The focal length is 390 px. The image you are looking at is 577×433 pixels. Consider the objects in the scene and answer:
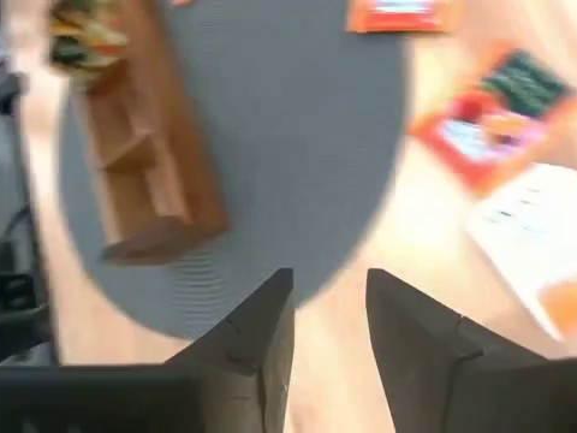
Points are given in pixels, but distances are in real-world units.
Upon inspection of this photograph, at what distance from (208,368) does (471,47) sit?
269mm

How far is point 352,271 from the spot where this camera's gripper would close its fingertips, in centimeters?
15.9

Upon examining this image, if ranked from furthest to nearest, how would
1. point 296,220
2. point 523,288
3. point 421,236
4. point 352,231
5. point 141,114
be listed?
1. point 141,114
2. point 296,220
3. point 352,231
4. point 421,236
5. point 523,288

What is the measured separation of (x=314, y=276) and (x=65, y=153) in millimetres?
317

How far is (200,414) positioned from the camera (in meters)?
0.04

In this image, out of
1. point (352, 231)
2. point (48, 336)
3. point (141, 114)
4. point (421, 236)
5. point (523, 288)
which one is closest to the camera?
point (523, 288)

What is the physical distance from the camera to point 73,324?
1.288ft

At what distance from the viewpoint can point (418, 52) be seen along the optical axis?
0.26m

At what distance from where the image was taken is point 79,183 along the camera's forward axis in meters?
0.41

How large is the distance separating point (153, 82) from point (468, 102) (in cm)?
23.2

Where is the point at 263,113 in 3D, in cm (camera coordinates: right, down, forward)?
(-1.9, -8.1, 30.9)

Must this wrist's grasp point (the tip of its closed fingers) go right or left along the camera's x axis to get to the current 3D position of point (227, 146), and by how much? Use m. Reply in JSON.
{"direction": "left", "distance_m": 0.062}

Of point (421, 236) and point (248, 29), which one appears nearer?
point (421, 236)

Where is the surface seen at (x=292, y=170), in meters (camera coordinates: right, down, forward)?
(0.003, -0.035, 0.292)

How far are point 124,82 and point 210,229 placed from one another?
0.16 metres

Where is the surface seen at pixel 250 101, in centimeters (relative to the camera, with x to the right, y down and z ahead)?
(-3.0, -9.3, 31.6)

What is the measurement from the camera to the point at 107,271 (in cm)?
37.4

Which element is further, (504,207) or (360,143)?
(360,143)

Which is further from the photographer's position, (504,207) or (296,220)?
(296,220)

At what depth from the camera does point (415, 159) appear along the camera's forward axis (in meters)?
0.25

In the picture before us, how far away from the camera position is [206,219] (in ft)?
0.95

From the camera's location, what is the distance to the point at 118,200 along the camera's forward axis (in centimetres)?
31.6

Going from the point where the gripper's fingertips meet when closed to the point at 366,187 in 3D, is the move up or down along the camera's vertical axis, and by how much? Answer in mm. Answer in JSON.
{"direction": "up", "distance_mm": 39}

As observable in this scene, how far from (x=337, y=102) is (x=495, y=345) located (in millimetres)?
241

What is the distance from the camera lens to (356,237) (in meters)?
0.26

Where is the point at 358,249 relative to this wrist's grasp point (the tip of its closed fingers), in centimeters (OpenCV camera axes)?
(3.5, 0.3, 15.4)

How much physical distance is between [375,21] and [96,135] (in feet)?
0.79
